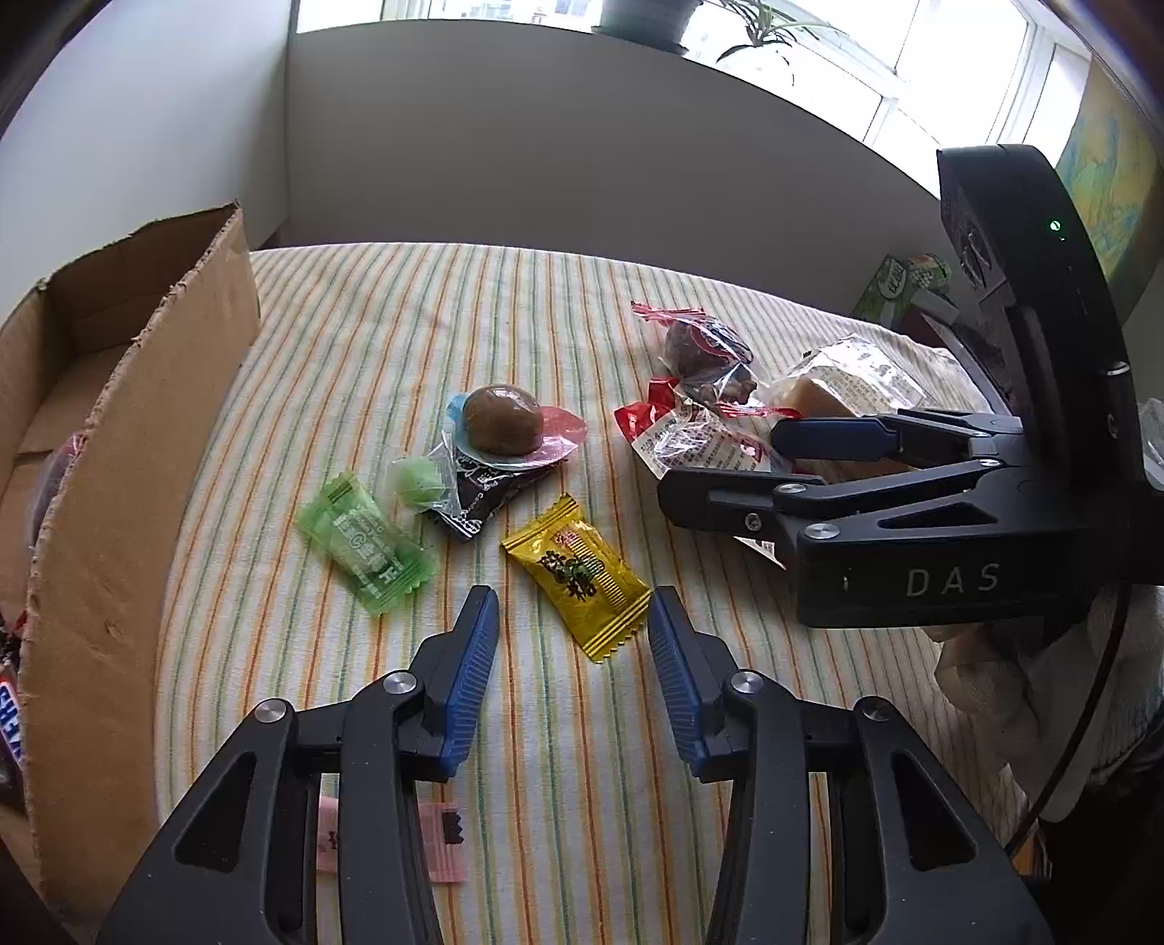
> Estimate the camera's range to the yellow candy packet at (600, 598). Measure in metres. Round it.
I'd estimate 0.13 m.
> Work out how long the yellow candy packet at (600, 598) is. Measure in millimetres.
Somewhere around 46 mm.
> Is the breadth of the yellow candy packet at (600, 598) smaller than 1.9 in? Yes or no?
Yes.
